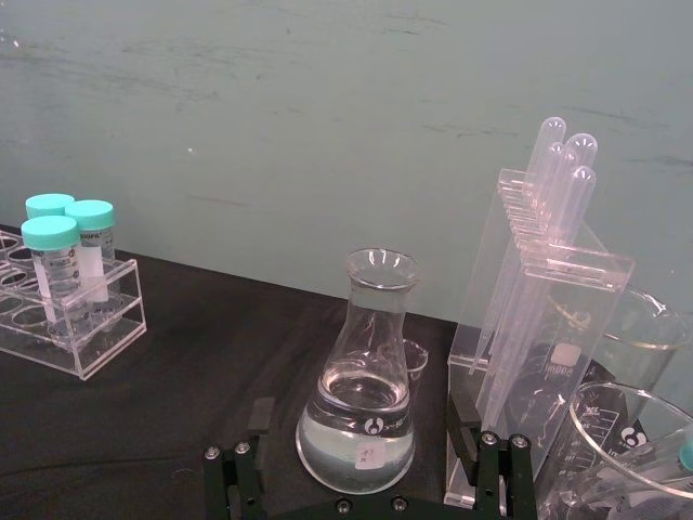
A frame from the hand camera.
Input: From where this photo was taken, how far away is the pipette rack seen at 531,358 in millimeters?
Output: 223
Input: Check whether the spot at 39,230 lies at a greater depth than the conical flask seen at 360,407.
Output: yes
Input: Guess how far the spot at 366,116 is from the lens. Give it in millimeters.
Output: 661
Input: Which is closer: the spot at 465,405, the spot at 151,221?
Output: spot at 465,405
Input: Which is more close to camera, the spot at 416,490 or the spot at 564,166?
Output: spot at 564,166
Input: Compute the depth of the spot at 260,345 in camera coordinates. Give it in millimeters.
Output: 404
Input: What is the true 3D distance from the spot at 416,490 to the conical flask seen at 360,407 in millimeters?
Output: 92
